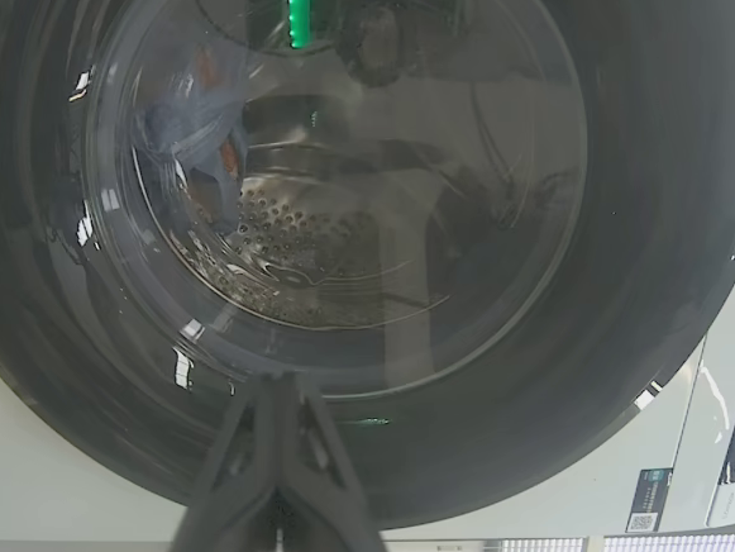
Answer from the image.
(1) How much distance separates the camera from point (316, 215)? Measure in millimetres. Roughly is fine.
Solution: 406
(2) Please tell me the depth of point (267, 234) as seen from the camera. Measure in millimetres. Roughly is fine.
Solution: 409
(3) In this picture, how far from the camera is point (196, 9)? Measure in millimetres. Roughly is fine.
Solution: 350
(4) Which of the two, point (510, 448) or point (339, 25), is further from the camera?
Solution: point (510, 448)
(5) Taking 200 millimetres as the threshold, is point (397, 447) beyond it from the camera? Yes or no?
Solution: Yes.
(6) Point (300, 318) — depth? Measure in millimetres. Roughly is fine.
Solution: 428
